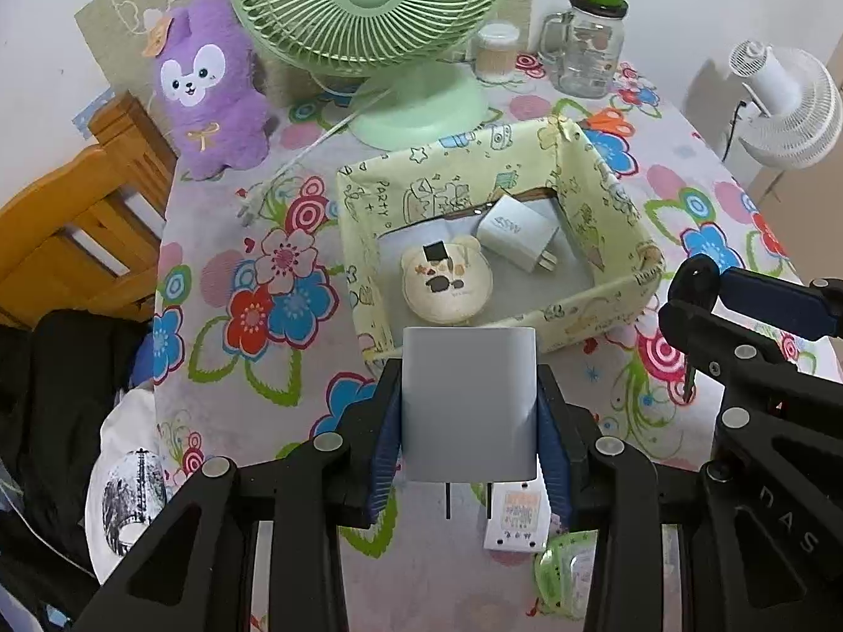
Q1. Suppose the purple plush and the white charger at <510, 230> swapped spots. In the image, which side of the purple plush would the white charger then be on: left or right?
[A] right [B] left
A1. B

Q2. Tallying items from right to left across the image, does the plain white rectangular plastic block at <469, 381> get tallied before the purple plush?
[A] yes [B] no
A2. A

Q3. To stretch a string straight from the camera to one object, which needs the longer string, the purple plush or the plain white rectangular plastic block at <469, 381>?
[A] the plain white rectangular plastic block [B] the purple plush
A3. B

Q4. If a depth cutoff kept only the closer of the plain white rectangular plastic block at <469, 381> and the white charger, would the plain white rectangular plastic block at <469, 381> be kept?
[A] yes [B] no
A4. A

